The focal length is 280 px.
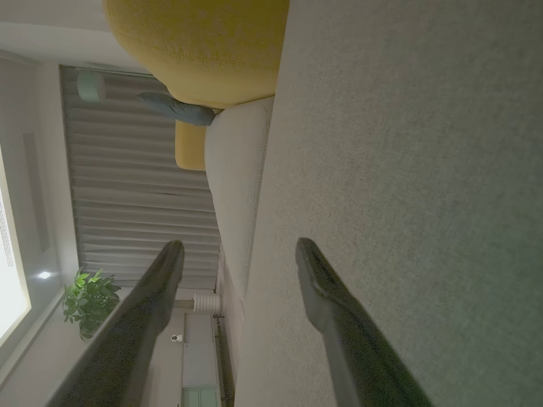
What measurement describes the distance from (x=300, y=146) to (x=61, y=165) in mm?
4079

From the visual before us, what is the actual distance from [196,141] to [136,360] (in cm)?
288.8

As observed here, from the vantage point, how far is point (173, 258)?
0.091 m

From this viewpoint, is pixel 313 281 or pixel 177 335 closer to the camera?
pixel 313 281

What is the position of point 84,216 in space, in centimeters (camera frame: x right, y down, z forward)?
(-261.4, 17.5, 360.0)

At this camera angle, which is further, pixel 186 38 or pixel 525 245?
pixel 186 38

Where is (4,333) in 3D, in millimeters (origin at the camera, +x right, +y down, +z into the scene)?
(-2871, 1393, 2503)

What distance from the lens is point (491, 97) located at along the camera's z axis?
0.397 feet

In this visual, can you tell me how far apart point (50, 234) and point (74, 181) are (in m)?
0.860

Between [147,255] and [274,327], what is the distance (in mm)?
4141

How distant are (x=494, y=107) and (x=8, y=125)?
3841 mm

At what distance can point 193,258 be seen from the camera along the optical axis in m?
4.154

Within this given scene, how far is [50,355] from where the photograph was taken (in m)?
2.675

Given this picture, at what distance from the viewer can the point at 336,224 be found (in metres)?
0.209

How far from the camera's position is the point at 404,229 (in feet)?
0.506

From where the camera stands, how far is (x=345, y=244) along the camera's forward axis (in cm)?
19.8

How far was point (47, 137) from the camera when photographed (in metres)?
3.164

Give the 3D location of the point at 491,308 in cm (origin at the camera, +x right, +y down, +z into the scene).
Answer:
(8.7, 4.2, 11.5)

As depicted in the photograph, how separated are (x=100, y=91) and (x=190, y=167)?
123.7cm

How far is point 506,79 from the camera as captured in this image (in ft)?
0.381

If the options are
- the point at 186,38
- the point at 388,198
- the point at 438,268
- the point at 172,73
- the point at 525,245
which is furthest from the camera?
the point at 172,73

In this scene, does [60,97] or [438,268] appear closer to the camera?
[438,268]

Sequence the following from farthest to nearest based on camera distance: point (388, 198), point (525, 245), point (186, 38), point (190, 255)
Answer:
point (190, 255) > point (186, 38) > point (388, 198) > point (525, 245)
